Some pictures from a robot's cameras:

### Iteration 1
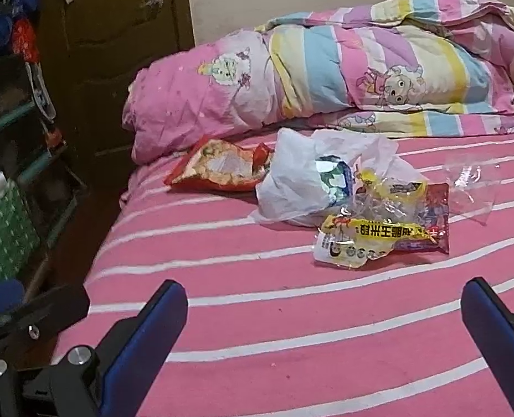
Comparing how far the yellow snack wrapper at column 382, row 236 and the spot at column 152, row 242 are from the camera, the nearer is the yellow snack wrapper at column 382, row 236.
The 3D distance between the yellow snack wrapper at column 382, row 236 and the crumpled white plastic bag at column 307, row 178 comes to 11.5 cm.
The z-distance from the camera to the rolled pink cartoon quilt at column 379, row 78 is 60.7 cm.
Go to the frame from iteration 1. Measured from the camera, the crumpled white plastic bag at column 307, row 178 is 39.6 cm away.

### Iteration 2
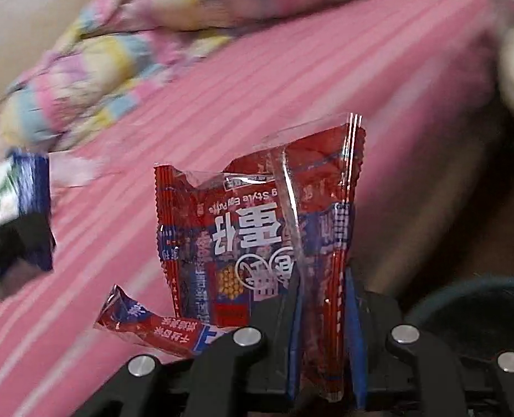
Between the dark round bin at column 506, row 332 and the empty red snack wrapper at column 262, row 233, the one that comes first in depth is the empty red snack wrapper.

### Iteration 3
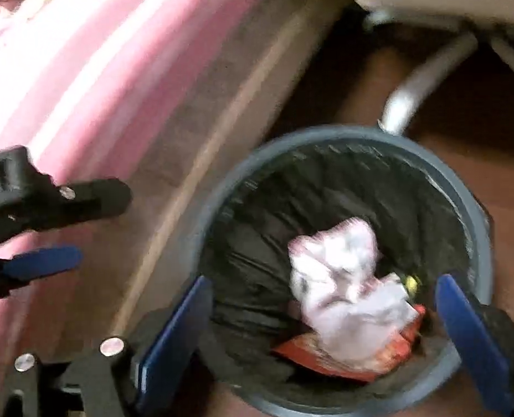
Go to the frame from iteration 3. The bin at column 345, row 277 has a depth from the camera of 43.0 cm.
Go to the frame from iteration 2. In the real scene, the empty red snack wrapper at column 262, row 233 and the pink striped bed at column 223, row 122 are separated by 37.5 cm, point to point.
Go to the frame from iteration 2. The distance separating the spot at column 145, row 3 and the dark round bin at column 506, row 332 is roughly 99.1 cm.
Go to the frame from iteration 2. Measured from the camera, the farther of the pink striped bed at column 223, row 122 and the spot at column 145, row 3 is the spot at column 145, row 3.
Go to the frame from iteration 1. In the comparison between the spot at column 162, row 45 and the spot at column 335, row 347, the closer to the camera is the spot at column 335, row 347.
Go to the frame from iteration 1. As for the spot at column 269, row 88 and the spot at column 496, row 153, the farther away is the spot at column 269, row 88.
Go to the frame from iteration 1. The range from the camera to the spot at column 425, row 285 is 29.6 cm.
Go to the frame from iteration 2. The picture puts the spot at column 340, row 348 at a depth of 10.0 cm.
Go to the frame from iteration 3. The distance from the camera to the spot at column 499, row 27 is 48.6 cm.
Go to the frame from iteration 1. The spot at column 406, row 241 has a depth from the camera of 33.1 cm.
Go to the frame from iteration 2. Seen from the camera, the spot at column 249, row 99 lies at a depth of 50.1 cm.
